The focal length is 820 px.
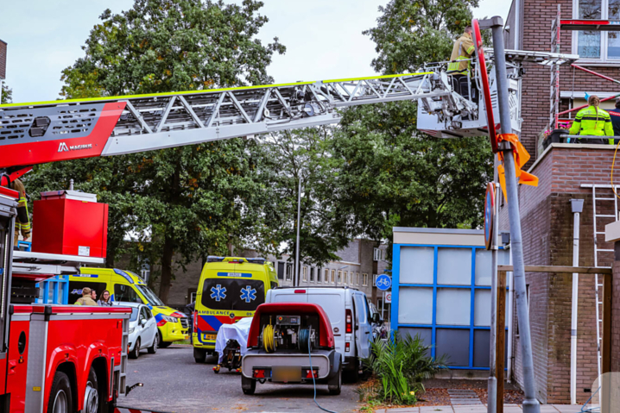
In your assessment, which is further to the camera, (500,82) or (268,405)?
(268,405)

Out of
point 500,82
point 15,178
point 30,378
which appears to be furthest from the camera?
point 15,178

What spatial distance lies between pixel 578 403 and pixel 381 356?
11.1 ft

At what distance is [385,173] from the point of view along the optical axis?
3032 cm

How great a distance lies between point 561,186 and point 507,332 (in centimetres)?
549

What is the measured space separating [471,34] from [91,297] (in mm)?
9902

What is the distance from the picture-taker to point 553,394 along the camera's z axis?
42.0 ft

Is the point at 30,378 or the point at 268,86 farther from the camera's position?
the point at 268,86

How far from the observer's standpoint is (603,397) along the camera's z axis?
26.7ft

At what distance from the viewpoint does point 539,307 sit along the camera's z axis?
13967 mm

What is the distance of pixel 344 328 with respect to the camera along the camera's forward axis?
16.2 m

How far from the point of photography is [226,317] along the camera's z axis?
21.4 meters

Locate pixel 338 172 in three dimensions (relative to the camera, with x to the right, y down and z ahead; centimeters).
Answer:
(114, -132, 3216)

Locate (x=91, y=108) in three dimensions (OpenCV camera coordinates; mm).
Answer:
(-2914, -1316, 11149)

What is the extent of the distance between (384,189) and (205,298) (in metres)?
10.4

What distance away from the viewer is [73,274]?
9.76 meters

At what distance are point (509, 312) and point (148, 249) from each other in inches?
833

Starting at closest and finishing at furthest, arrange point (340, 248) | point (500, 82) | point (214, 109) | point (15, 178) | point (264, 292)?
1. point (500, 82)
2. point (15, 178)
3. point (214, 109)
4. point (264, 292)
5. point (340, 248)

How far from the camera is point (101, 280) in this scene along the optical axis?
88.1 feet

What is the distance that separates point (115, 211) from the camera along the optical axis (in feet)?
106

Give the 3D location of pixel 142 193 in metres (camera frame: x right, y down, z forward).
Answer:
(-6.95, -0.53, 34.39)

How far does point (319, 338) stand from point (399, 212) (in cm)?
1722

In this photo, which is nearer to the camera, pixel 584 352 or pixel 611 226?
pixel 611 226
